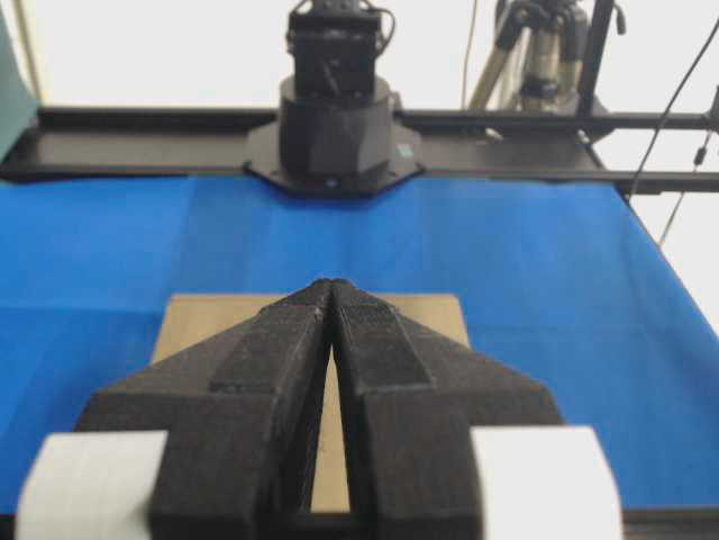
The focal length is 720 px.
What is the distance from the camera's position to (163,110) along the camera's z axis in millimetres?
725

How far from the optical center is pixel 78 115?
720 millimetres

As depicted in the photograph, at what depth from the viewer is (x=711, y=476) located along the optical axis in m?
0.32

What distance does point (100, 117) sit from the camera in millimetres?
722

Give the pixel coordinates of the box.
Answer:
[202,320]
